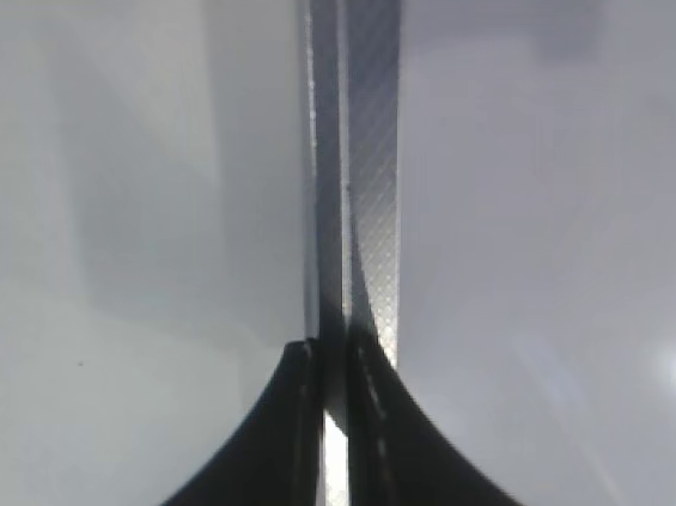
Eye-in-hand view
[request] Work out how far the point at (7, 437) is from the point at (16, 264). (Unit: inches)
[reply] 1.9 in.
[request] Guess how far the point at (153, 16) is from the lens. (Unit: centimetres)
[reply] 10.7 cm.
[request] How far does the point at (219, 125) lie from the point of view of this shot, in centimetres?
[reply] 11.7 cm.
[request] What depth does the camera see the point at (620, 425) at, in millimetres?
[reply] 153 mm.
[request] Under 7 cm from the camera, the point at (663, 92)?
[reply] No.
